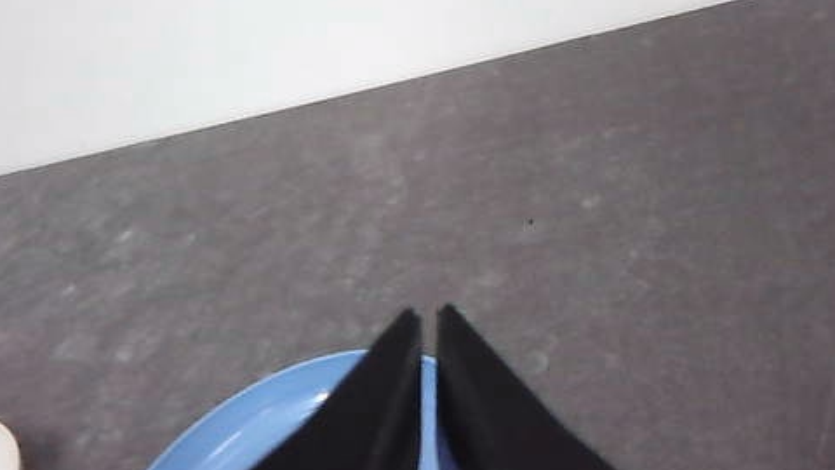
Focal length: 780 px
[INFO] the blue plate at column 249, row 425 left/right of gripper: left
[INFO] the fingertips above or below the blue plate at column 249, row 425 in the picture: above
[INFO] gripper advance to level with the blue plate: 23 centimeters
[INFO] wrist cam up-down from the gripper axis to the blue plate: down 21 centimeters
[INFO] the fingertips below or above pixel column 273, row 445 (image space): above
